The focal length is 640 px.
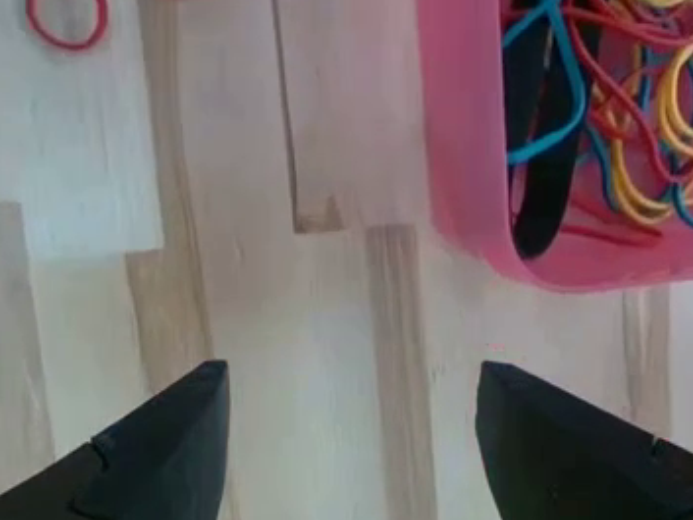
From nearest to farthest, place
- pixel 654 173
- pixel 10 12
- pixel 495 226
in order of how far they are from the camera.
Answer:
pixel 495 226 < pixel 10 12 < pixel 654 173

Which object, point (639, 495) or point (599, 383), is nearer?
point (639, 495)

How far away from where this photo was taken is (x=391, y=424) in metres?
0.234

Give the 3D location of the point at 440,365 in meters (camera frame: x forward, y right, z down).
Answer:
(0.238, 0.034, 0.039)

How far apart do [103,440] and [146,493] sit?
13mm

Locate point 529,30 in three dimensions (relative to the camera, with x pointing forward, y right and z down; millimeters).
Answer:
(222, 61, -77)

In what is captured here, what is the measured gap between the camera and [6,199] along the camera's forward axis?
0.200m

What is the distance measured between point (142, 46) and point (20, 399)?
123 mm

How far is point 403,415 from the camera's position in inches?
9.26

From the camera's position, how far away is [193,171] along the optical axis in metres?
0.214

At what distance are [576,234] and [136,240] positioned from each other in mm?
156

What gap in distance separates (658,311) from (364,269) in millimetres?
121

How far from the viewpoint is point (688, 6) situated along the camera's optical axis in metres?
0.245

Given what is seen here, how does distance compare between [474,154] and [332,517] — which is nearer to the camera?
[474,154]

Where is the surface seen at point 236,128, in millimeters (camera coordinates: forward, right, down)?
(216, -38, -44)

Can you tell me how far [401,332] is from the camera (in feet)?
0.766

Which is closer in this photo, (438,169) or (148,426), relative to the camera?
(148,426)

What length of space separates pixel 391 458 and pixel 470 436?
0.031 metres

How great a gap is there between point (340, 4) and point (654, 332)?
17.4 centimetres

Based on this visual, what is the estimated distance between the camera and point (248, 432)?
0.221 meters

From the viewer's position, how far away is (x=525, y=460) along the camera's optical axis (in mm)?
88

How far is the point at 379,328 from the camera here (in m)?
0.232

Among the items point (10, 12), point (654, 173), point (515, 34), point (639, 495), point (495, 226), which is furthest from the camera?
point (654, 173)
